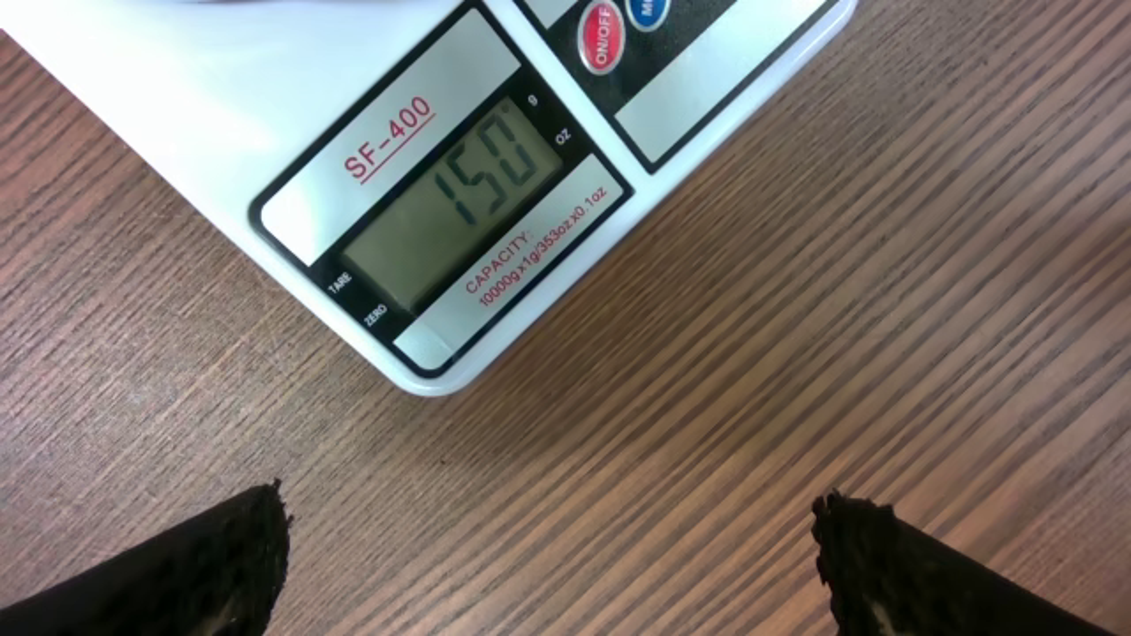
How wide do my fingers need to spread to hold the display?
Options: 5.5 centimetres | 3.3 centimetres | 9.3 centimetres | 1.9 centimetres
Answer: 1.9 centimetres
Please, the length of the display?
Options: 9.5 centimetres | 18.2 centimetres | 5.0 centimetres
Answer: 5.0 centimetres
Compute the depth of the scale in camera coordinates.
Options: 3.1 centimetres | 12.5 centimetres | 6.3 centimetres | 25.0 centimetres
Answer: 12.5 centimetres
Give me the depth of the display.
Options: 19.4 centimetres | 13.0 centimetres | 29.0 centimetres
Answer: 13.0 centimetres
